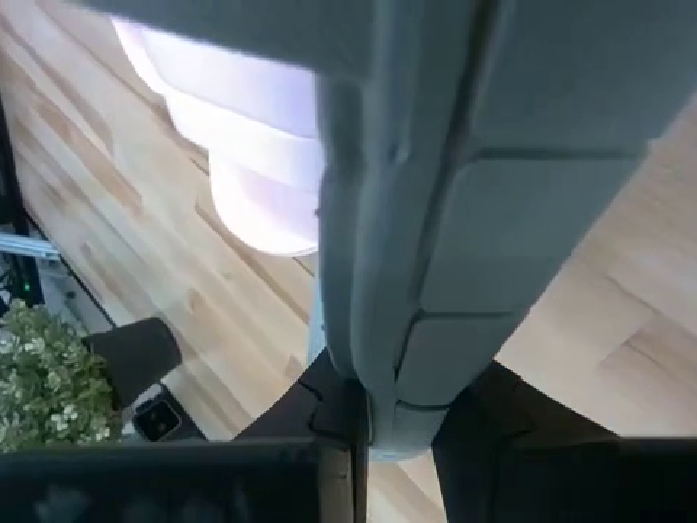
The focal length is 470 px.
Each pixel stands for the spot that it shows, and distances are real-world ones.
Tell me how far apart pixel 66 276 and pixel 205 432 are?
1.156 ft

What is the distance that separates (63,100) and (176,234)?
0.207 metres

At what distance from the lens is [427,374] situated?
0.075 metres

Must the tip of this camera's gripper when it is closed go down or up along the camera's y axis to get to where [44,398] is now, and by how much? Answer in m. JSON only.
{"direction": "down", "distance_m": 0.099}

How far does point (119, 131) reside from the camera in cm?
43.3

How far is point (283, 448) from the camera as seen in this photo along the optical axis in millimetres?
35

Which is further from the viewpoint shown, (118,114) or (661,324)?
(118,114)

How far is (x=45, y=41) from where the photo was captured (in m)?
0.467

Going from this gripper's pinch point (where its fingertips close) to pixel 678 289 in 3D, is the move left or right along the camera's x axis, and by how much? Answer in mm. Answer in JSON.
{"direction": "right", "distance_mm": 111}

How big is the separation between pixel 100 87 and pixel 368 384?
45.2 centimetres

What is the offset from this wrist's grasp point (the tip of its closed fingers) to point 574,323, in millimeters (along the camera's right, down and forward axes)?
(88, 10, 99)

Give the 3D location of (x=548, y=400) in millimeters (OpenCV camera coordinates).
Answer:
(29, 20, 68)

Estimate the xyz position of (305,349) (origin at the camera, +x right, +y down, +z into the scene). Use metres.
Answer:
(-0.033, 0.067, 0.363)

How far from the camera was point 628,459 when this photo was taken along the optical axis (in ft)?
0.121

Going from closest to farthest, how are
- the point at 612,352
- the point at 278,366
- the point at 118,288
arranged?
1. the point at 612,352
2. the point at 278,366
3. the point at 118,288

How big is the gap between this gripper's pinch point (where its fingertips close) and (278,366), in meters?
0.308

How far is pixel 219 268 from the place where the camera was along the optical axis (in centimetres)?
40.5

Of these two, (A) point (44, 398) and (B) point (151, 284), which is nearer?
(A) point (44, 398)

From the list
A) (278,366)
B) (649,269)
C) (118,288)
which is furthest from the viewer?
(118,288)

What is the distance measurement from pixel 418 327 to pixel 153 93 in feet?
1.223

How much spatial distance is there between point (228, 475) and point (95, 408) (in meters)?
0.454

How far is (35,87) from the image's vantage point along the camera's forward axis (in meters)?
0.530

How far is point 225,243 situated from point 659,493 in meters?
0.368

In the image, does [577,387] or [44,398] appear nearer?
[577,387]

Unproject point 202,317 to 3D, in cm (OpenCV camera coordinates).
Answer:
(-14.2, 5.4, 46.3)

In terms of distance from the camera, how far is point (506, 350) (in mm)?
239

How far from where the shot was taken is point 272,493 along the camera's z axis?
3.6 centimetres
